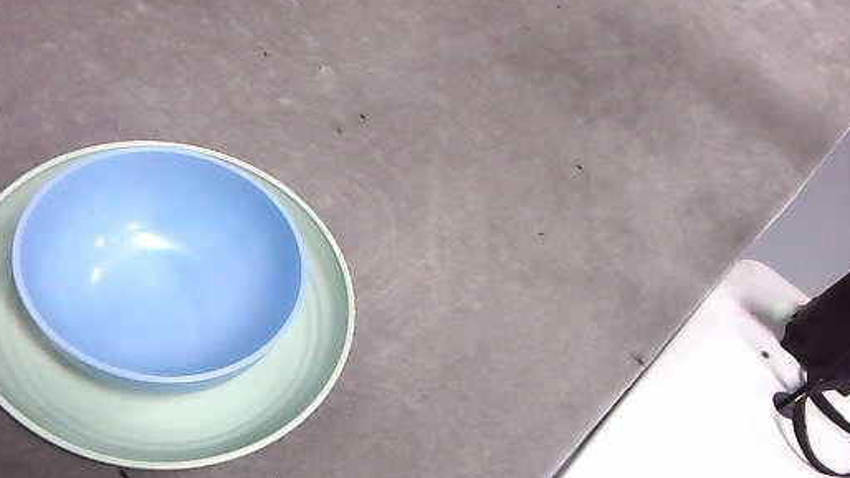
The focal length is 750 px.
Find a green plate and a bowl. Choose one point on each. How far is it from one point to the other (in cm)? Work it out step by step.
Green plate: at (106, 422), depth ≈ 36.3 cm
Bowl: at (157, 260), depth ≈ 41.2 cm
Difference in the image plane ≈ 8.5 cm
Depth difference = 41.2 - 36.3 = 4.9 cm
Total distance = √(difference in the image plane² + depth difference²) = √(8.5² + 4.9²) = 9.8 cm
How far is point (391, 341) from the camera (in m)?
0.437
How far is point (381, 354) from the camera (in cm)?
43.1
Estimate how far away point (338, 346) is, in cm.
40.4
